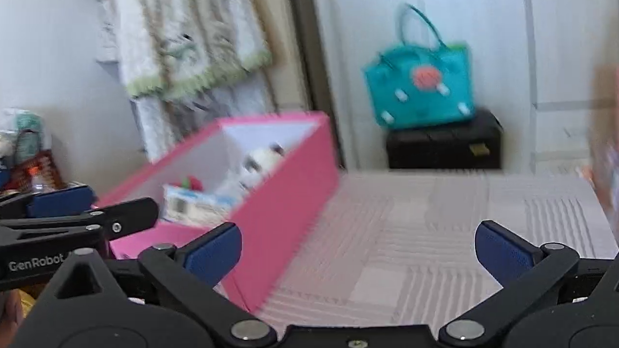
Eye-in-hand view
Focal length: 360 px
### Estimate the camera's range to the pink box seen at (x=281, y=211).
36.8 centimeters

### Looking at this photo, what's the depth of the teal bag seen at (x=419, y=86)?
97.1 centimeters

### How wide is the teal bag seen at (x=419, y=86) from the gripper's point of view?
29.4 centimeters

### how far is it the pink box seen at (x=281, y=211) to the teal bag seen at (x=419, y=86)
69.0 centimeters

